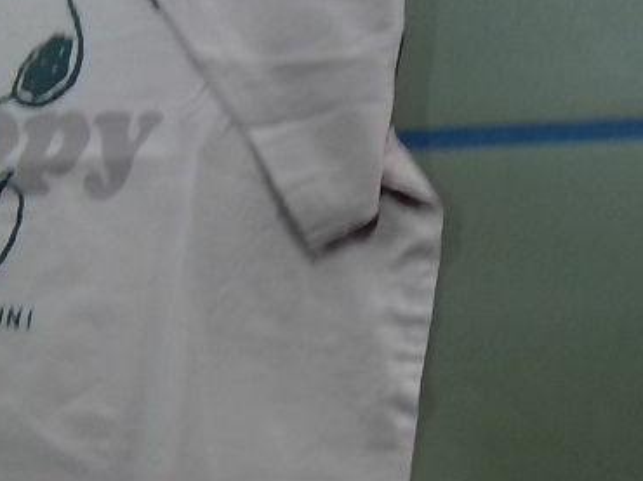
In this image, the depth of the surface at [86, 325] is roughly 37 centimetres.
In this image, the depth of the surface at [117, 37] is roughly 41 centimetres.
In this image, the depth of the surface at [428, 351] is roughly 33 centimetres.
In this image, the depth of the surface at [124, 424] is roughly 36 centimetres.
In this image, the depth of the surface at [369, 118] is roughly 36 centimetres.
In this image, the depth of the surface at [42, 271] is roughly 39 centimetres.
